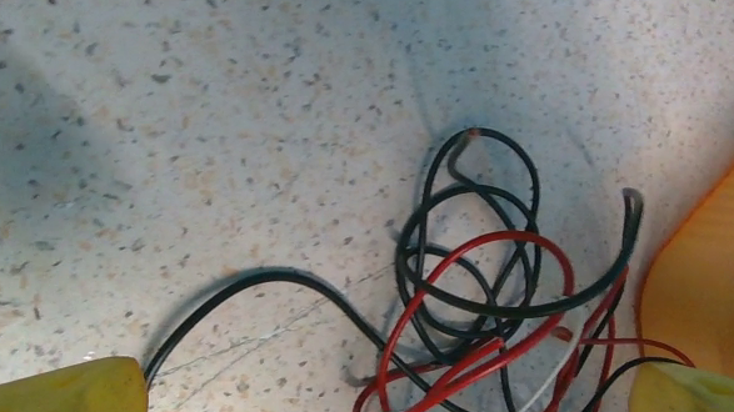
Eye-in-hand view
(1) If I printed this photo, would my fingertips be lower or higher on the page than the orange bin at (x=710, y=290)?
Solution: lower
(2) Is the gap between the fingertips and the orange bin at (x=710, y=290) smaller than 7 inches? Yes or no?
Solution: no
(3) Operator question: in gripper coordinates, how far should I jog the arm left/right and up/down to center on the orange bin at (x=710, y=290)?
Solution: 7.2 inches right and 3.6 inches down
